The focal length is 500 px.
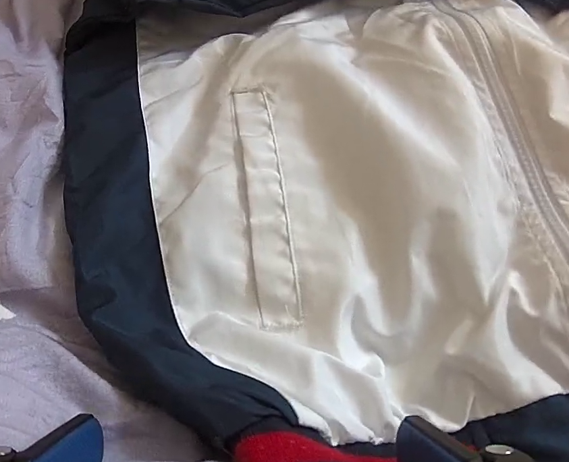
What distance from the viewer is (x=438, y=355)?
202 mm

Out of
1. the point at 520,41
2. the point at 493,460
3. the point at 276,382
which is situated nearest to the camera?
the point at 493,460

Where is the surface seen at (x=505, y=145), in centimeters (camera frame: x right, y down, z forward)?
(11.6, -4.8, 24.6)

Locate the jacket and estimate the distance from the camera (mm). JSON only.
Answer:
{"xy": [383, 204], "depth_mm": 229}

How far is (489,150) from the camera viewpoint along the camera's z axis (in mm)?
242

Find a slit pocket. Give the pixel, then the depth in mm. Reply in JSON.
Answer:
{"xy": [268, 210], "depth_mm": 234}

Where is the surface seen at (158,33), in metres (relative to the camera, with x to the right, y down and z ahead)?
(-0.075, -0.124, 0.288)

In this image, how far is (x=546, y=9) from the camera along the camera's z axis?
311mm

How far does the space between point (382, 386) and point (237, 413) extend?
0.217 ft

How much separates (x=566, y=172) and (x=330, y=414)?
0.17m

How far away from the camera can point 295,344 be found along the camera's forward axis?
0.673 ft

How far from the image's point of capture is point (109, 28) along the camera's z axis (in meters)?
0.29

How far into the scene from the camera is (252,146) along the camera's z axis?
0.25 metres

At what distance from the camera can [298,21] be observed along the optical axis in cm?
28.6

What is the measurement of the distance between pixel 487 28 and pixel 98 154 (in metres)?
0.24

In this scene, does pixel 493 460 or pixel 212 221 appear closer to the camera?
pixel 493 460

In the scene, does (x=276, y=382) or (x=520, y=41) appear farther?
(x=520, y=41)

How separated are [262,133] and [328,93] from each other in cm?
4.0

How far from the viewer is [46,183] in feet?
0.77
